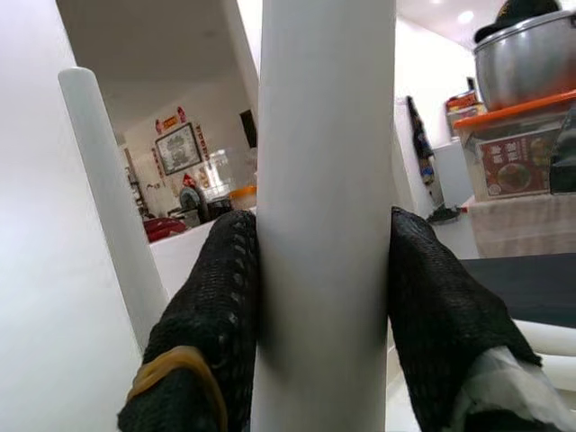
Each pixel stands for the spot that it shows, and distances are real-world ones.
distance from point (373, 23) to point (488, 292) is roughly 56 millimetres
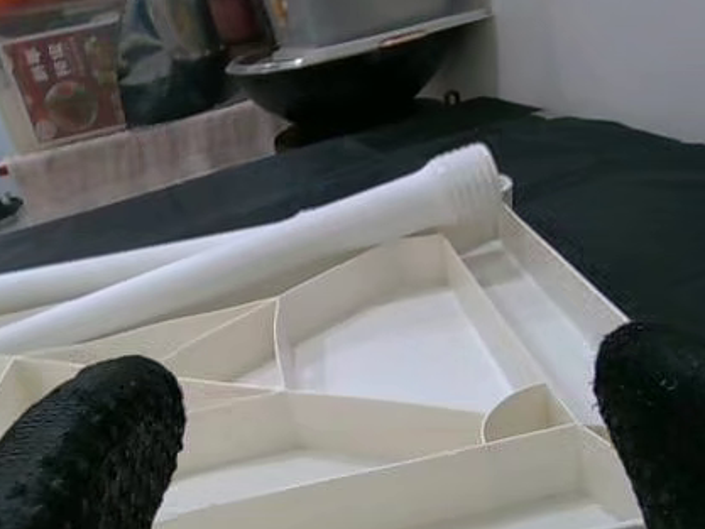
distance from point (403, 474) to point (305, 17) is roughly 793 millimetres
